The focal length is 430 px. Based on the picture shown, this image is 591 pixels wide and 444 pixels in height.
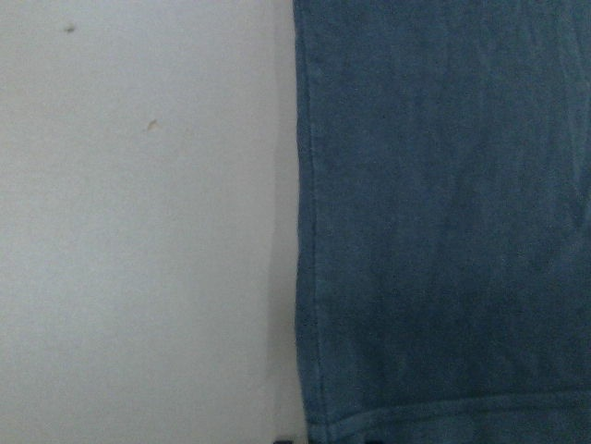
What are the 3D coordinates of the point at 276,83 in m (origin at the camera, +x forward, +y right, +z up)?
(0.184, -0.008, 0.060)

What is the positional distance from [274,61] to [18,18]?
0.328ft

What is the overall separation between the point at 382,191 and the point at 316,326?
66mm

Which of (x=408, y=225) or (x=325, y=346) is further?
(x=408, y=225)

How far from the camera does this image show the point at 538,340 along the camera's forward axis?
195 millimetres

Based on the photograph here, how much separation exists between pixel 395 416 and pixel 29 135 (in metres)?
0.177

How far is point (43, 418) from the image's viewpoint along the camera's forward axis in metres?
0.138

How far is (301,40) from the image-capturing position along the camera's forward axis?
0.633ft

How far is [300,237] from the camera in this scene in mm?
172

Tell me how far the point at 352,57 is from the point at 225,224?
10.0cm

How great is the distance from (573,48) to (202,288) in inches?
9.21

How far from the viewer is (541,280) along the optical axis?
0.200 meters

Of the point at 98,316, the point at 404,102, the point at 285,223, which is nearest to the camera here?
the point at 98,316

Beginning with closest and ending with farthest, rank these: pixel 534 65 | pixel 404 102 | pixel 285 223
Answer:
pixel 285 223 < pixel 404 102 < pixel 534 65

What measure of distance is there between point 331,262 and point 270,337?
0.127 ft

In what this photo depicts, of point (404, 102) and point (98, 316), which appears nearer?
point (98, 316)

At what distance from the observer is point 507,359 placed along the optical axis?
0.624ft

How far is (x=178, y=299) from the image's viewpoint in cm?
15.6

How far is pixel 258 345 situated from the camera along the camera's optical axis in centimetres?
15.9

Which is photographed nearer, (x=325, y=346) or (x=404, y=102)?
(x=325, y=346)

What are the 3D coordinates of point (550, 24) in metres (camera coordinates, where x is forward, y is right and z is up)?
(0.234, 0.140, 0.110)

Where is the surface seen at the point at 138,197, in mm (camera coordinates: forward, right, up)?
(161, -59, 10)

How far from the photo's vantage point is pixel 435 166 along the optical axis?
0.199 metres
